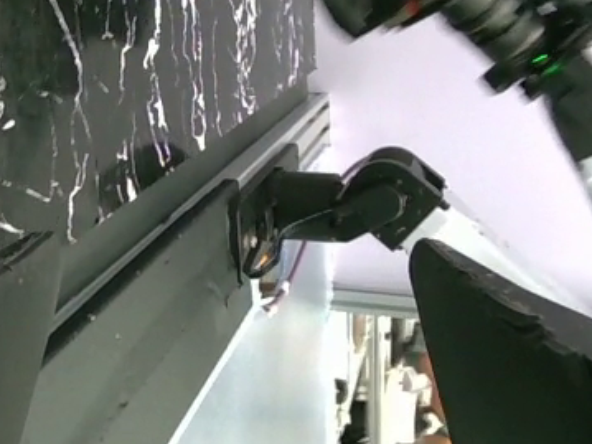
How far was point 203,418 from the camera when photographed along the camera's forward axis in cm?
47.9

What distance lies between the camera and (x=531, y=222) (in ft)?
2.817

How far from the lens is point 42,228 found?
0.900 feet

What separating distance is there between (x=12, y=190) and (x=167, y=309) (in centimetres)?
16.9

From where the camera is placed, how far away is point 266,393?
2.116 ft

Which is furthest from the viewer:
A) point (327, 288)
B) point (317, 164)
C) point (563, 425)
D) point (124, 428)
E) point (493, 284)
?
point (327, 288)

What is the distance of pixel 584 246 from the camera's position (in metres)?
0.852

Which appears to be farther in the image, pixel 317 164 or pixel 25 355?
pixel 317 164

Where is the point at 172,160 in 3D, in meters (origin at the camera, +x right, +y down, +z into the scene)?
(-0.079, -0.039, 0.402)

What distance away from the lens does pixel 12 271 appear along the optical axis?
0.114 meters

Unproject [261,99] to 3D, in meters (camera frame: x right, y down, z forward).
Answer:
(-0.032, -0.111, 0.578)

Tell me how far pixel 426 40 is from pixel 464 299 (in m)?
0.743

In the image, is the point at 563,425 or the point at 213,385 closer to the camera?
the point at 563,425

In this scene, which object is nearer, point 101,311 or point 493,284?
point 493,284

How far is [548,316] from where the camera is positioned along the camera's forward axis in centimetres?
9.7

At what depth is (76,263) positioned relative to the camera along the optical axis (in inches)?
12.08

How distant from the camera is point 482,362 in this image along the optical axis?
112 millimetres

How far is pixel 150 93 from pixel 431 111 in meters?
0.551

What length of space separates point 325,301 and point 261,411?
0.307m

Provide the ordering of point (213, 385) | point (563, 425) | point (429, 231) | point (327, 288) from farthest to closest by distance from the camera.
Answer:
1. point (327, 288)
2. point (429, 231)
3. point (213, 385)
4. point (563, 425)

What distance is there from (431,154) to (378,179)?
1.159 ft

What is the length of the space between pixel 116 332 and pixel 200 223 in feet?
0.408

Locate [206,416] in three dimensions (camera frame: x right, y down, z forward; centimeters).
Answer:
(-6.6, 14.2, 48.3)
